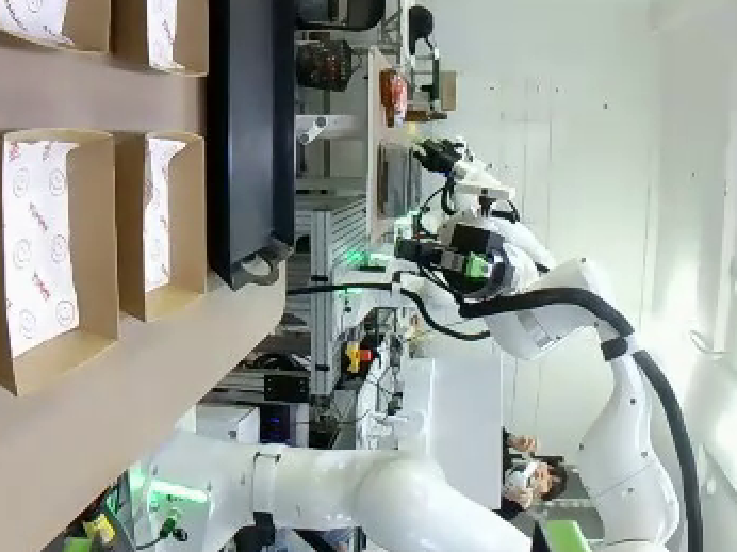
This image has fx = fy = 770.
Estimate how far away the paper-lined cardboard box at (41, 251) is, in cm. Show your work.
True size ~ 15.2 cm
Edge pixels: (38, 131), (46, 384)
Apparent size = sqrt((46 - 38)**2 + (384 - 131)**2) = 253 px
Depth = focal length * true size / apparent size = 770 * 15.2 / 253 = 46.3 cm
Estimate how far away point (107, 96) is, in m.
0.546
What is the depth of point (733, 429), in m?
3.351
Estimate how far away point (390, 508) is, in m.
0.920
